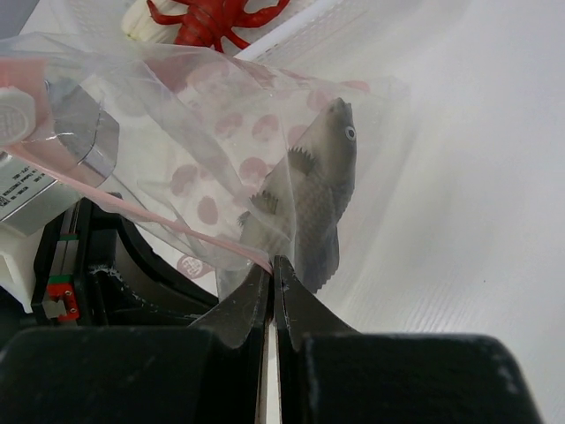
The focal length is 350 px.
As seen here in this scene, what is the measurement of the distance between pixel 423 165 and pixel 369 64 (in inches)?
5.31

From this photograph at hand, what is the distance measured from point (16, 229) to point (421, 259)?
1.106ft

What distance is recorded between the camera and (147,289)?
0.17 meters

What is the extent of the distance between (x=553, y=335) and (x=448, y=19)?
345 mm

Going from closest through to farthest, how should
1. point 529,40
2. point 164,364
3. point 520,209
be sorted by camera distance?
point 164,364 < point 520,209 < point 529,40

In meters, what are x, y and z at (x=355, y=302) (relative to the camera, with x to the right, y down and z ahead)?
(0.077, 0.092, 0.363)

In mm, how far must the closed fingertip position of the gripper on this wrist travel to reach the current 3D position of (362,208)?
245

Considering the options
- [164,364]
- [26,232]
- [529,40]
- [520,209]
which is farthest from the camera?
[529,40]

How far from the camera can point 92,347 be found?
0.03 meters

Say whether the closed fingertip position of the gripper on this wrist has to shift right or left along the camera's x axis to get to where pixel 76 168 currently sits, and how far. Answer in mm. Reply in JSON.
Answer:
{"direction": "left", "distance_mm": 62}

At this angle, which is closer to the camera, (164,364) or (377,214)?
(164,364)

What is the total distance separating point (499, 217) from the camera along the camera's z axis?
0.34m

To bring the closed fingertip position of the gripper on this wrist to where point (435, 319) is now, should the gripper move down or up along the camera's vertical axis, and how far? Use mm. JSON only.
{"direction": "down", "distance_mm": 84}

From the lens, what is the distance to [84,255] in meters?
0.13

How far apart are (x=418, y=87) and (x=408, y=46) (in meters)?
0.05

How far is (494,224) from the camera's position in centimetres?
34.4

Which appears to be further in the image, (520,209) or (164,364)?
(520,209)

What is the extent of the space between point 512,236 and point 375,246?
0.13 metres

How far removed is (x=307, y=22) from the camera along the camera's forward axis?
30.9 centimetres

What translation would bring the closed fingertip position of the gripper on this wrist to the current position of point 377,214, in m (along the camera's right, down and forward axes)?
(0.105, -0.021, 0.222)

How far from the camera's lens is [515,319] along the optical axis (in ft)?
1.08

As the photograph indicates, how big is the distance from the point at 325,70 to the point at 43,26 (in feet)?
1.42

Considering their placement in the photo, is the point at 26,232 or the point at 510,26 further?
the point at 510,26

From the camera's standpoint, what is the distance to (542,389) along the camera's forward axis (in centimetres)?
31.6

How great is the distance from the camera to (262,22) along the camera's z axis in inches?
15.61

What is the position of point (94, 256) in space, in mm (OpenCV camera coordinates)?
(-75, 17, 137)

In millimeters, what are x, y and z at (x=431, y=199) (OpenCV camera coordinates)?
(156, -17, 361)
